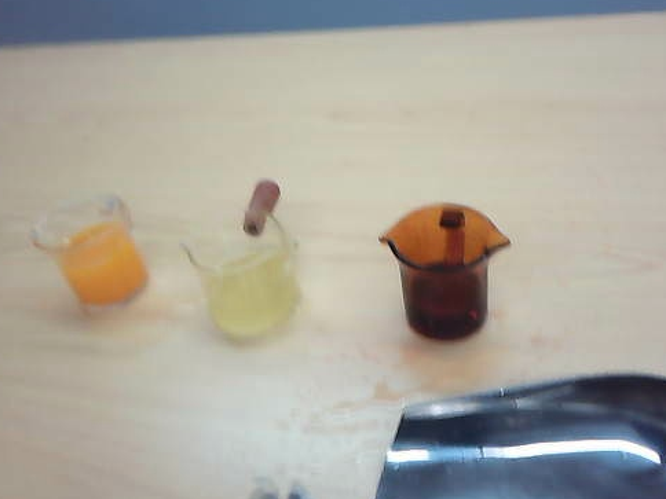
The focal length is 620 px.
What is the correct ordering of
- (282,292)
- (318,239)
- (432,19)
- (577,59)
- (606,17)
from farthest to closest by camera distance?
(432,19) > (606,17) > (577,59) > (318,239) > (282,292)

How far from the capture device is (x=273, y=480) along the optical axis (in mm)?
317

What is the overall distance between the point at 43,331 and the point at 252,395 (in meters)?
0.169

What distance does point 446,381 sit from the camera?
346 millimetres

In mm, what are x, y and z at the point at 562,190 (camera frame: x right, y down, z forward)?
(166, -43, 453)

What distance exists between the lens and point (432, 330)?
363mm

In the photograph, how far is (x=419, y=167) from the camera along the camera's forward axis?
504 millimetres

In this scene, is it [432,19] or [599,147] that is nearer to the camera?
[599,147]

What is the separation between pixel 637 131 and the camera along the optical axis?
1.613ft

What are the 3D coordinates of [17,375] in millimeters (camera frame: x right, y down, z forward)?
(-202, 81, 403)

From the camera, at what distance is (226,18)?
0.750 m

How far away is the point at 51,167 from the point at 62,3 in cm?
30.4

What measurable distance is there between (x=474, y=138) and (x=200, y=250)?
0.242 meters

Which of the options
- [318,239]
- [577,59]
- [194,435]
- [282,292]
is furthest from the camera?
[577,59]

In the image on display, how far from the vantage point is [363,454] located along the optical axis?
32.1 centimetres

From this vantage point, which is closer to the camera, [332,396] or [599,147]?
[332,396]

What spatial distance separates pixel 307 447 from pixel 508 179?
0.850ft

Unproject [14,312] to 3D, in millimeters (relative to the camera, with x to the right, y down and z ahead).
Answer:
(-227, 45, 451)

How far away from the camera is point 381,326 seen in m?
0.385

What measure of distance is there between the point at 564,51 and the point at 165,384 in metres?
0.481

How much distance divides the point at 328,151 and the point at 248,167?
0.071 meters

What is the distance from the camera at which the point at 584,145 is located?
0.491 metres

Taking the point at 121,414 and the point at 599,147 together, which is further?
the point at 599,147
